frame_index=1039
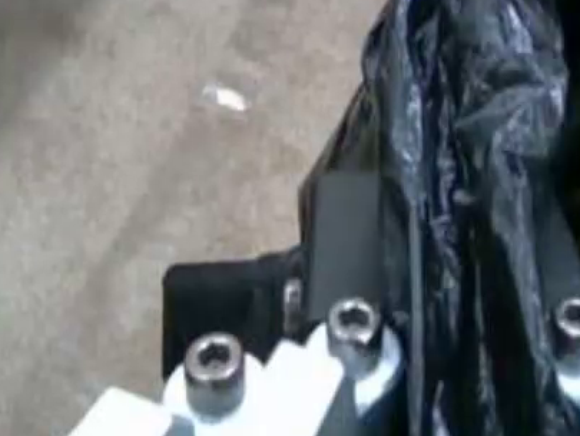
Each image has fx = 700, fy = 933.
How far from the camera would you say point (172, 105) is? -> It's roughly 68.8 cm from the lens.
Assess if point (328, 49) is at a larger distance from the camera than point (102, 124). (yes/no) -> yes
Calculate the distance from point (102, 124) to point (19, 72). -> They're about 9.2 cm apart.
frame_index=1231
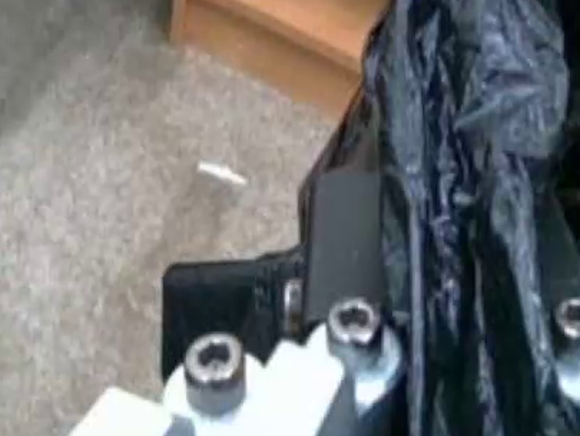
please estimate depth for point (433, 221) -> Maybe 10.6 cm.
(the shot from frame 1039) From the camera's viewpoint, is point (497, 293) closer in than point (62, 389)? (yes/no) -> yes
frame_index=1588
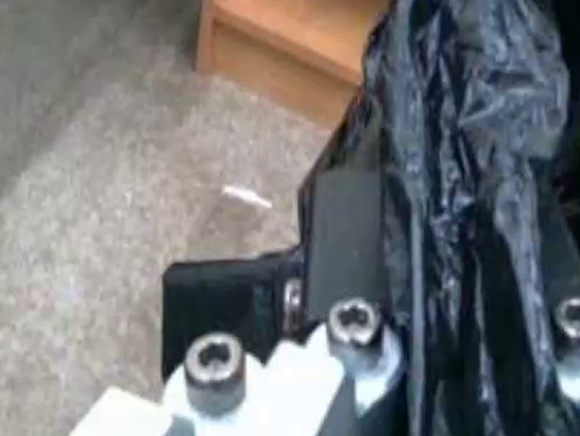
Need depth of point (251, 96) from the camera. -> Maybe 76.6 cm.
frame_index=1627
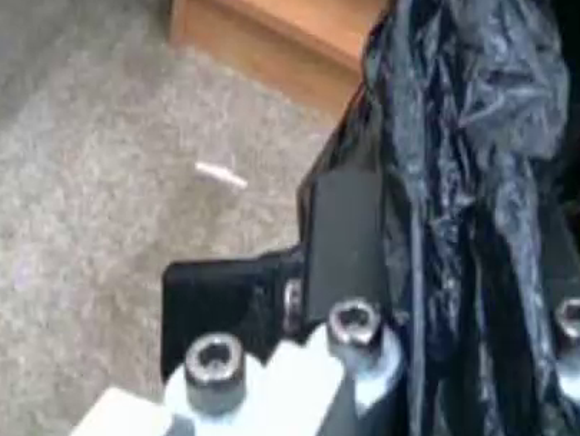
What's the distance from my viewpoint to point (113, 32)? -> It's roughly 73.3 cm from the lens.
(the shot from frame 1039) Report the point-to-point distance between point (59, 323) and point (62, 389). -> 4.4 cm
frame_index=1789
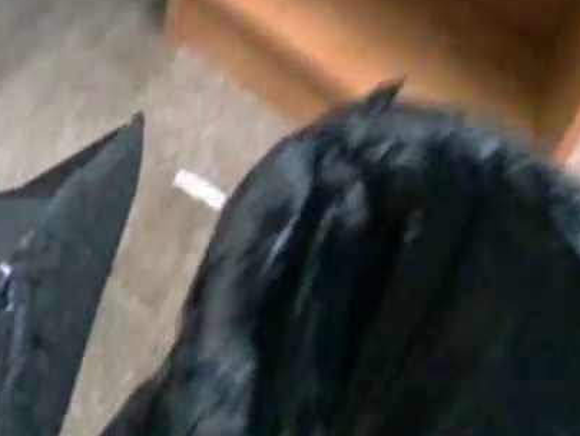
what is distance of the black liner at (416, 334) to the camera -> Approximately 34.8 cm.
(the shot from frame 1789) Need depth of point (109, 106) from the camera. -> Estimated at 64.7 cm.
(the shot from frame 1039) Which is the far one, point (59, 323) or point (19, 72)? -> The more distant is point (19, 72).
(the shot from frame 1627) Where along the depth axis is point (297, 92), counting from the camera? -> It's roughly 73.2 cm from the lens.
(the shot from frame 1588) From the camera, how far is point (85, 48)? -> 76.0 cm.
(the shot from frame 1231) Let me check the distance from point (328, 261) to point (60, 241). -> Approximately 50.9 cm.
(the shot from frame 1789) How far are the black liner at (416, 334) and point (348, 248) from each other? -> approx 8.0 cm
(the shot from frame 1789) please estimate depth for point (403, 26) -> Looks like 77.8 cm.
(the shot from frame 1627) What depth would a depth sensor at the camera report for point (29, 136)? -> I'd say 61.8 cm.
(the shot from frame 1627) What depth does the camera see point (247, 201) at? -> 63.2 cm.
